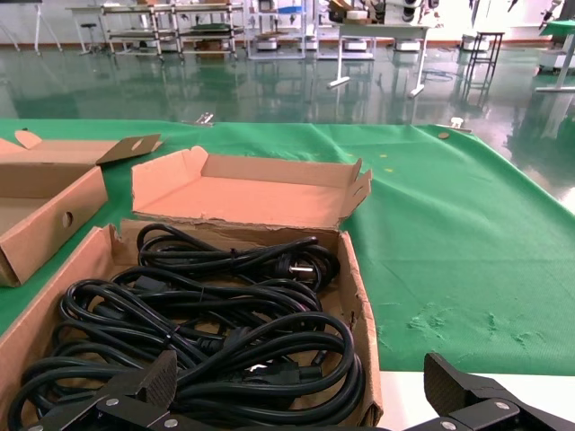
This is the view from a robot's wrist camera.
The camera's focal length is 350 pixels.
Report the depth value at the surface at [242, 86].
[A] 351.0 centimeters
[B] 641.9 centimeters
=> A
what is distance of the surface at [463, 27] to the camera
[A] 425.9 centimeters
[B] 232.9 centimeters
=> A
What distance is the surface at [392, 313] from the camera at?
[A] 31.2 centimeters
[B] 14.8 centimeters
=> A
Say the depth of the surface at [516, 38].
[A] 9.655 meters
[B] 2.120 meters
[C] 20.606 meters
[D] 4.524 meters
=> D
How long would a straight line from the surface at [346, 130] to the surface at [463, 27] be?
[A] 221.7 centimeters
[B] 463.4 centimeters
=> B
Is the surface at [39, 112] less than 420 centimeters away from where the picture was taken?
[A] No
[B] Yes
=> B
